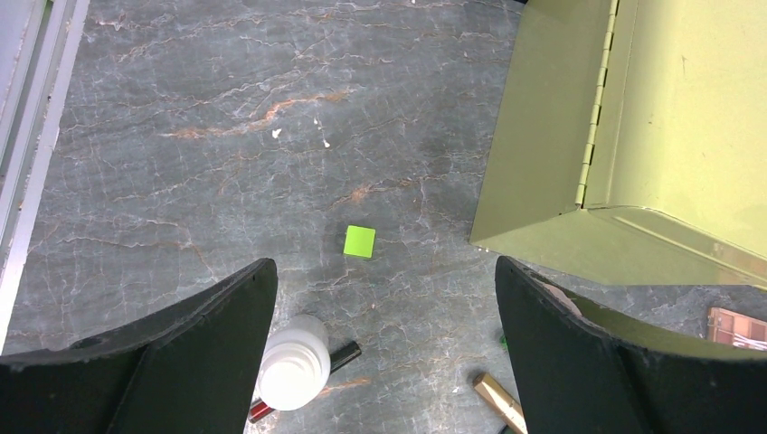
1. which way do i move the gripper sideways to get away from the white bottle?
right
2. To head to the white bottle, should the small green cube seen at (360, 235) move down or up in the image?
down
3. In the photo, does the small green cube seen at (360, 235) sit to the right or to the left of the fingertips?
left
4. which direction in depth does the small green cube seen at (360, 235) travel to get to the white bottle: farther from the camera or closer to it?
closer
